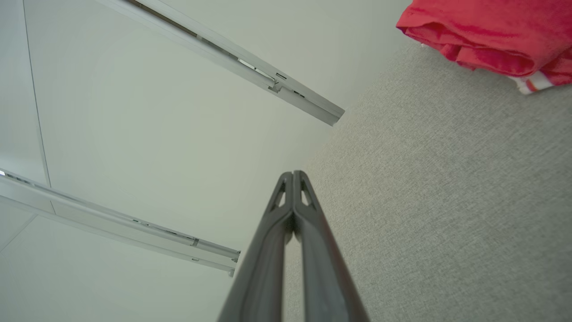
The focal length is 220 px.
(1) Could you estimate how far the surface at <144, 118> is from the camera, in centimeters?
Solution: 82.9 cm
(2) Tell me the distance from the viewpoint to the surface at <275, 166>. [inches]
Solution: 36.5 in
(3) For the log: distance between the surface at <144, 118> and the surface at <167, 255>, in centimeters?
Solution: 81.6 cm
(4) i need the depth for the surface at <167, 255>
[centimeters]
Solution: 123.3 cm
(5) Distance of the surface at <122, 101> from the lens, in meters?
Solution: 0.791 m
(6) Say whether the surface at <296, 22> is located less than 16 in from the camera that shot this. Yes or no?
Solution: no
